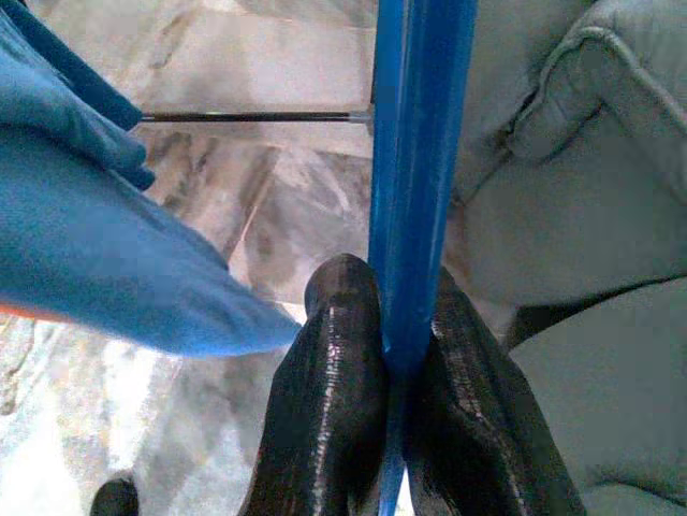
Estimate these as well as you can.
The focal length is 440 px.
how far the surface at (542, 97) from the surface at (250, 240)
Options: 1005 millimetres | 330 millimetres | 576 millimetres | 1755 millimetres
576 millimetres

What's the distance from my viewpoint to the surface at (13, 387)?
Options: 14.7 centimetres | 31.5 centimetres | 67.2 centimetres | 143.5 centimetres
67.2 centimetres

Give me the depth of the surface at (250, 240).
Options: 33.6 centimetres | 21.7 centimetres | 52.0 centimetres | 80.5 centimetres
80.5 centimetres

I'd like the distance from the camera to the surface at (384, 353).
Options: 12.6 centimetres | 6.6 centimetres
6.6 centimetres

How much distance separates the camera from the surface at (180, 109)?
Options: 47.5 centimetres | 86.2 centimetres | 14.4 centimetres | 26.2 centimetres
86.2 centimetres

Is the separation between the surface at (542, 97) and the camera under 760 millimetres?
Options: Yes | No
Yes

